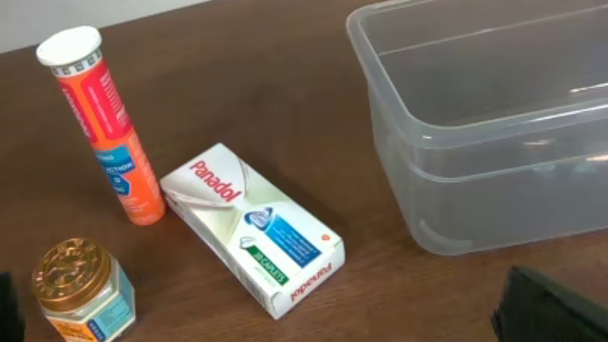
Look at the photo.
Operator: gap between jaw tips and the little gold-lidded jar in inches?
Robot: 7.0 inches
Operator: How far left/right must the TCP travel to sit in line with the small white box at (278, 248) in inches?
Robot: right 0.3 inches
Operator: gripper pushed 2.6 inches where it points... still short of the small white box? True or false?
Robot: true
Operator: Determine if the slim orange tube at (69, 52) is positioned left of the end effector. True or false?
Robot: true
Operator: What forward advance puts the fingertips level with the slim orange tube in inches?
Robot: 6.8 inches
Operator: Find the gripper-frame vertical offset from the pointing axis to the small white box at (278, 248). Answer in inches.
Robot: down 4.2 inches
